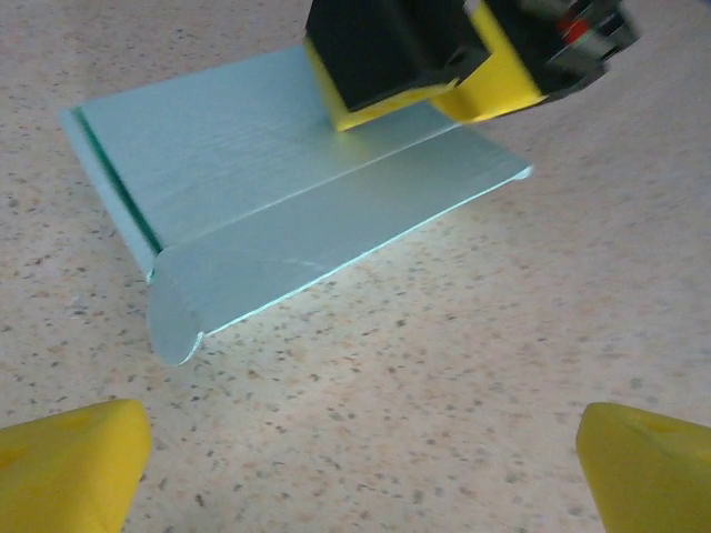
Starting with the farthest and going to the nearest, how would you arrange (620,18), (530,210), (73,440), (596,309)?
(530,210), (596,309), (620,18), (73,440)

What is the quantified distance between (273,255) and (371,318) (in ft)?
0.230

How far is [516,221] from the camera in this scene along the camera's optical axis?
0.792 ft

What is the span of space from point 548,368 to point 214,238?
15.2cm

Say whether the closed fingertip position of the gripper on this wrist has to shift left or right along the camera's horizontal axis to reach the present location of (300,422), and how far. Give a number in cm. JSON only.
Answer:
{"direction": "left", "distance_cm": 2.2}

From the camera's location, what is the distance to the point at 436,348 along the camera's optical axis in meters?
0.192

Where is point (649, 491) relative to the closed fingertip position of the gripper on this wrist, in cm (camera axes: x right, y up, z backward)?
(4.8, -0.4, 2.1)

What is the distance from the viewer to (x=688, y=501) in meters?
0.064

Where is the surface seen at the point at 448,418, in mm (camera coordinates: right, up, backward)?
(38, -62, -175)

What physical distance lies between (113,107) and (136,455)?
0.495ft

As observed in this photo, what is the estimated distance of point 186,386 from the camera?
0.168 m

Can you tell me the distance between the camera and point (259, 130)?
0.581ft

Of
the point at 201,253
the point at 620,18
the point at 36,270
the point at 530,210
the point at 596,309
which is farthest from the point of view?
the point at 530,210

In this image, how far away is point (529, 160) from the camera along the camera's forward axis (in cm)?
27.3

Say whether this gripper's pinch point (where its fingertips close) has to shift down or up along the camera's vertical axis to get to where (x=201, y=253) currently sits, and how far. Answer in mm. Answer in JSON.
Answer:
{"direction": "up", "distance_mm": 38}

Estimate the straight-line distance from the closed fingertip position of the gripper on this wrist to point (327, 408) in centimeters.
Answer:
8.2

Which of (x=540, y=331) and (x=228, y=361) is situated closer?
(x=228, y=361)

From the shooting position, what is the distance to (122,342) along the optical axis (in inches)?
6.88

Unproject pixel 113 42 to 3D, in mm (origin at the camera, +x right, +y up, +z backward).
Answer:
(-160, 148, -284)

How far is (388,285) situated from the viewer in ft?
0.679

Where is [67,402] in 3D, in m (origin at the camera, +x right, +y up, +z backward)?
(-0.107, -0.051, -0.159)

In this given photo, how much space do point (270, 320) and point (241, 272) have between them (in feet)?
0.186

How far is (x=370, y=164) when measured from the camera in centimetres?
16.9

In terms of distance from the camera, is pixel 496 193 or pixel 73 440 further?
pixel 496 193

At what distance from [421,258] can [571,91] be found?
0.346ft

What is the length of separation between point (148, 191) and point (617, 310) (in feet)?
0.725

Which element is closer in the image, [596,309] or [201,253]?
[201,253]
